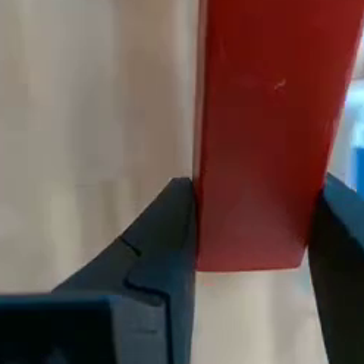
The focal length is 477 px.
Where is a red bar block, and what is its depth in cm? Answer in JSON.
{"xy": [281, 69], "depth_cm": 7.9}
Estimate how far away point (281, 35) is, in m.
0.076
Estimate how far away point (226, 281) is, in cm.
30.8
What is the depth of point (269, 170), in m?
0.090
